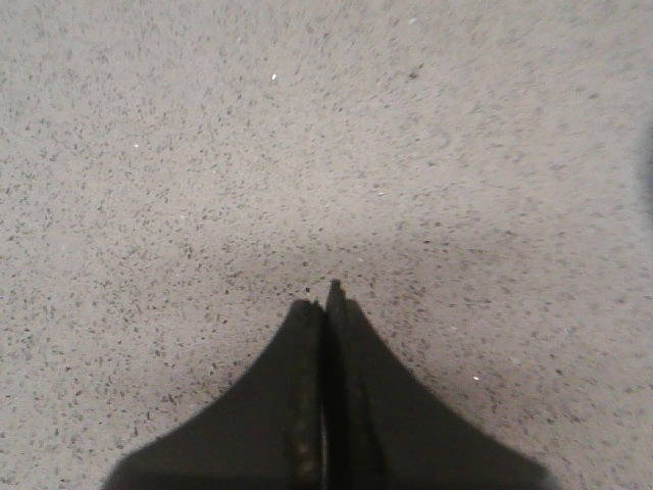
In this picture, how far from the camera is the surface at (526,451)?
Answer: about 0.220m
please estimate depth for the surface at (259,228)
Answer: about 0.263m
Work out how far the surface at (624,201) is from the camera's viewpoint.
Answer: about 0.255m
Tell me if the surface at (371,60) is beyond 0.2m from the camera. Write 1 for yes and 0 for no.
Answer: 1
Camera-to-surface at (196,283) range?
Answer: about 0.255m
